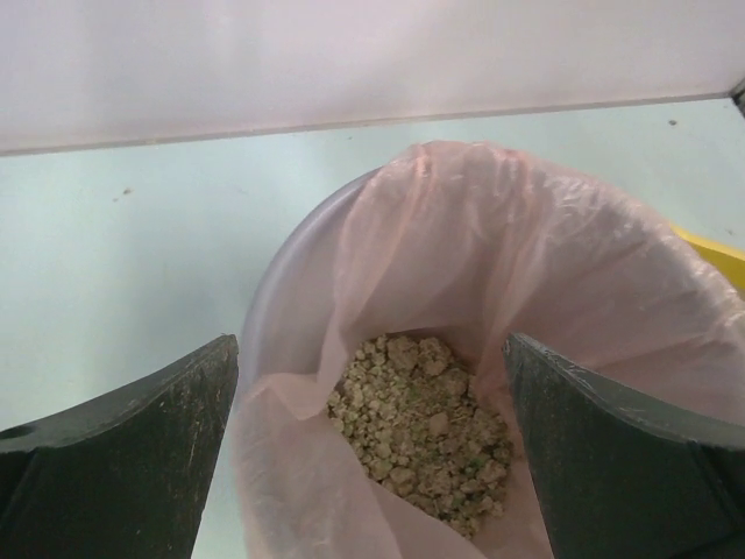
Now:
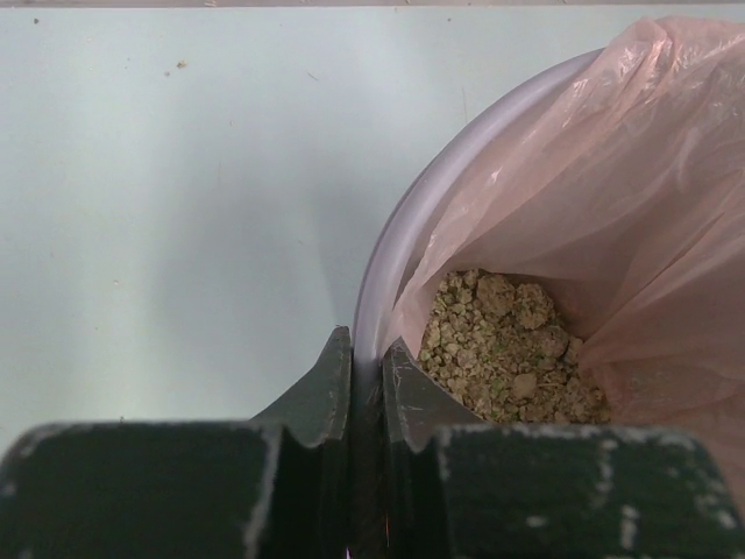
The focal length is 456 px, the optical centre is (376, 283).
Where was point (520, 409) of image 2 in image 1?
[439, 445]
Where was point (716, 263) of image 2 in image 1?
[533, 295]
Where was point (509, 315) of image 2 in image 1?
[417, 367]
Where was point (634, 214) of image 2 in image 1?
[472, 267]
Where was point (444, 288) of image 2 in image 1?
[361, 356]
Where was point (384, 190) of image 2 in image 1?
hidden
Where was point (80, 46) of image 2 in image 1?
[38, 184]
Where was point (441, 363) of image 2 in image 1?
[368, 420]
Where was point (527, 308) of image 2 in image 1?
[430, 358]
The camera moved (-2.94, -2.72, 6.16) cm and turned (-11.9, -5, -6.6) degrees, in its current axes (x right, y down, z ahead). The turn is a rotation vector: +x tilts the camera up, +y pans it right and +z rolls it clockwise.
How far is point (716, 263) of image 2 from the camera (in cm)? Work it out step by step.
Match in image 1: (533, 295)
Lens distortion: small
Without the rotation = (533, 295) rotated by (11.9, 5, 6.6) degrees = (584, 220)
Shift in x = 584 - 716 = -132 px
Pixels from centre = 584 - 376 = 208 px
Depth = (focal length * move right - pixels from centre * move ahead) / shift = (456 * (-2.94) - 208 * 6.16) / (-132) = (-1340.64 - 1281.28) / (-132) = -2621.92 / (-132) = 19.9 cm
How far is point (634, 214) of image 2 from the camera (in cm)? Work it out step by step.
Match in image 1: (472, 267)
Lens distortion: small
Without the rotation = (472, 267) rotated by (11.9, 5, 6.6) degrees = (525, 183)
Shift in x = 525 - 634 = -109 px
Pixels from centre = 525 - 376 = 149 px
Depth = (focal length * move right - pixels from centre * move ahead) / shift = (456 * (-2.94) - 149 * 6.16) / (-109) = (-1340.64 - 917.84) / (-109) = -2258.48 / (-109) = 20.7 cm
